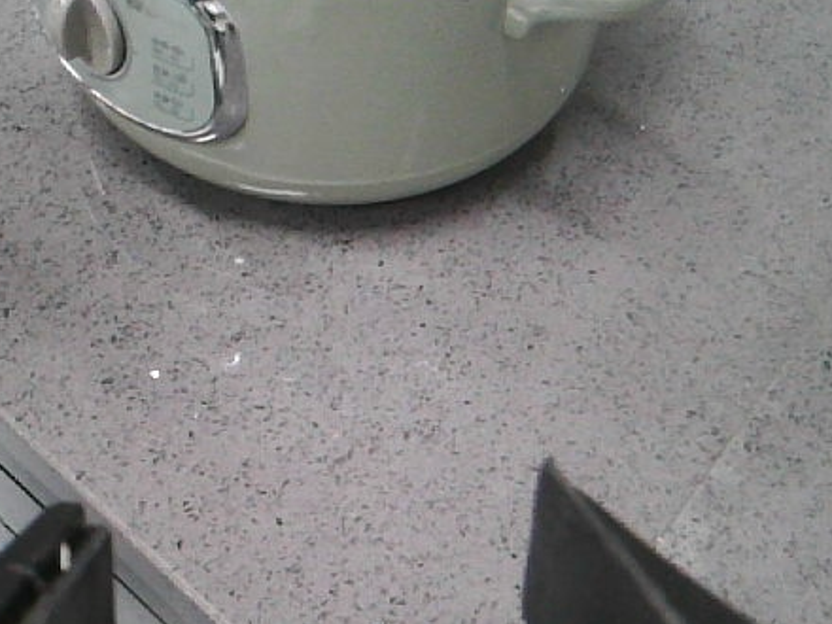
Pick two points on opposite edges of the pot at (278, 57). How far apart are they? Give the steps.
Real span ≈ 20.9 cm
Edges: (52, 40), (592, 40)
Span in pixels = 592 − 52 = 540 px
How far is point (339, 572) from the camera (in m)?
0.314
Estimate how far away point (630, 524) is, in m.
0.327
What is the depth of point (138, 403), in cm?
34.9
